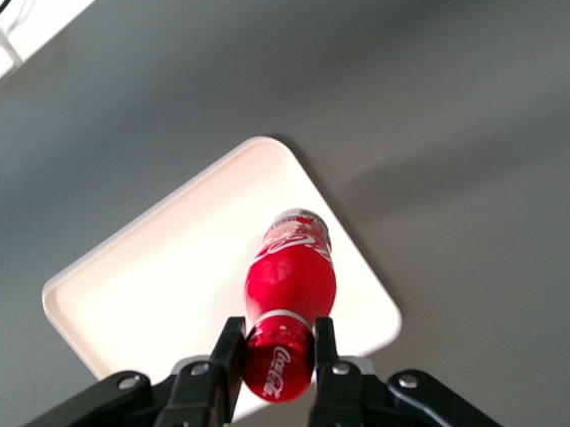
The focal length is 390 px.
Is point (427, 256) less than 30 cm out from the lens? no
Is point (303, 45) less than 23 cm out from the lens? no
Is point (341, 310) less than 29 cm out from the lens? no
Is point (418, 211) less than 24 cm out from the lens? no
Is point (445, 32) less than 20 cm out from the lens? no
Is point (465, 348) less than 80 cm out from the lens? yes
